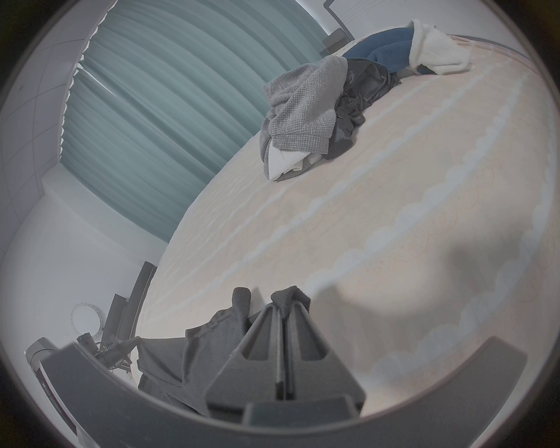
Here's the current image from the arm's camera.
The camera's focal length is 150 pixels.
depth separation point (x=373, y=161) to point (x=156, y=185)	1378 mm
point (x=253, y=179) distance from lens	382 mm
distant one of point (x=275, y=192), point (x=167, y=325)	point (x=167, y=325)
